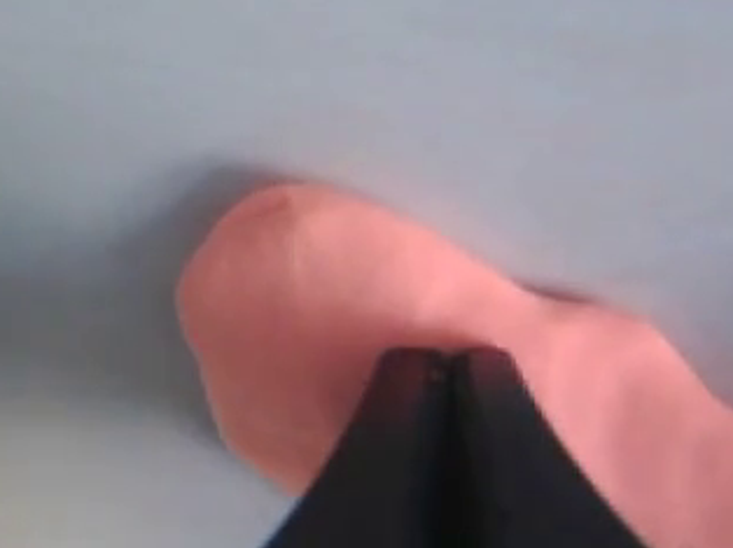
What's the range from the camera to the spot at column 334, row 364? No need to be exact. It's roughly 12 cm from the lens.
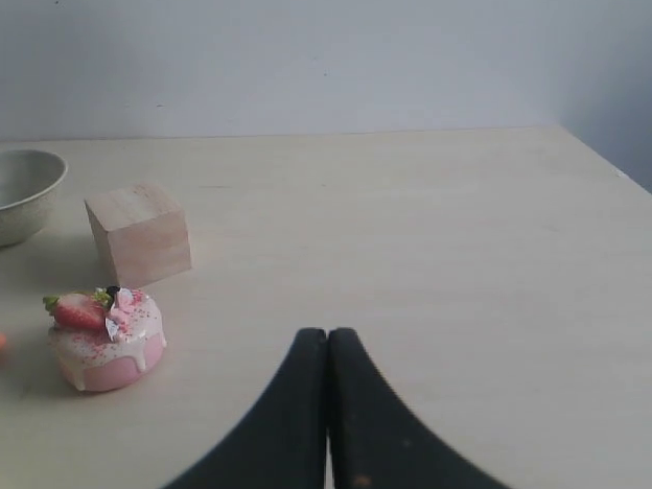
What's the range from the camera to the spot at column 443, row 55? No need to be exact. It's roughly 64 cm from the lens.
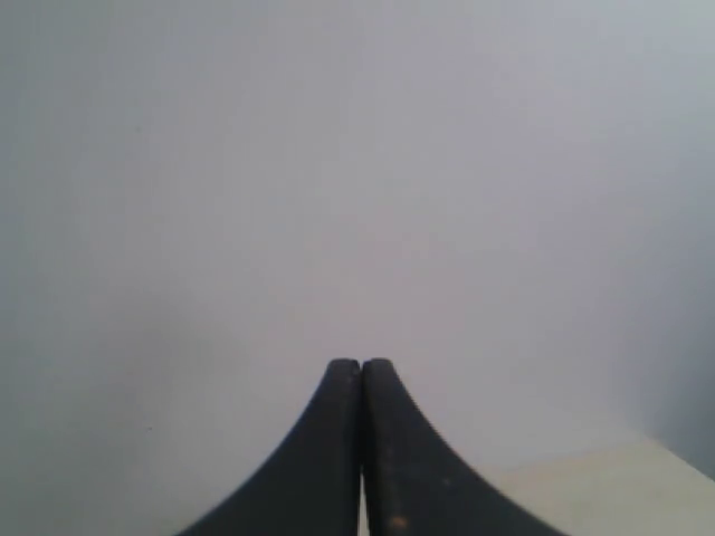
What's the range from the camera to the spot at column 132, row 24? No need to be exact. It's roughly 59 cm from the lens.
